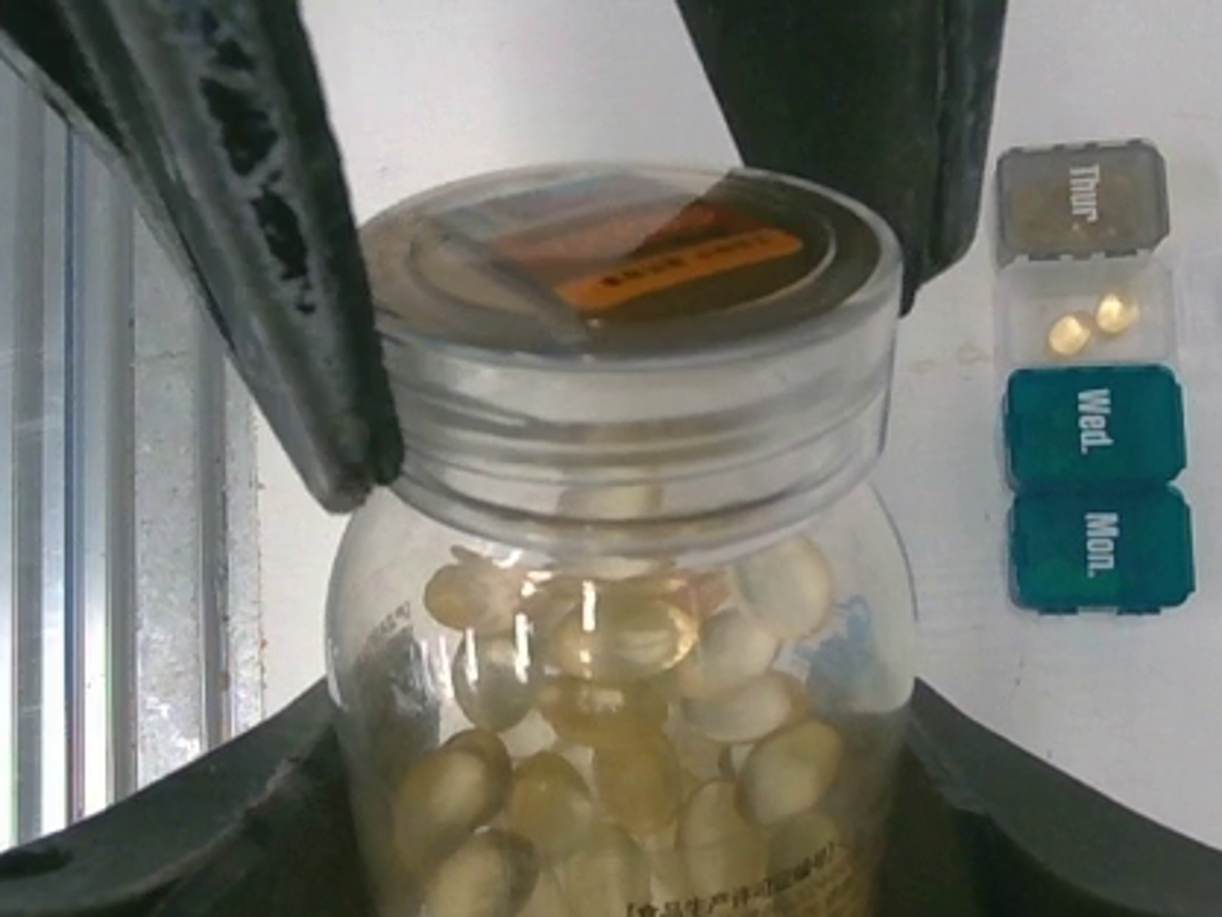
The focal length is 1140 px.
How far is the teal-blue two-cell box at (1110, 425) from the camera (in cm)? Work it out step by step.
True span: about 4.0 cm
Edges: (1003, 430), (1182, 422)
Span in the image = sqrt((1182 - 1003)^2 + (430 - 422)^2) = 179 px
Depth = focal length * true span / span in the image = 1140 * 4.0 / 179 = 25.5 cm
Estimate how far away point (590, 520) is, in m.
0.08
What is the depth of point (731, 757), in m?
0.09
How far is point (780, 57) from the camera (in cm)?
8.9
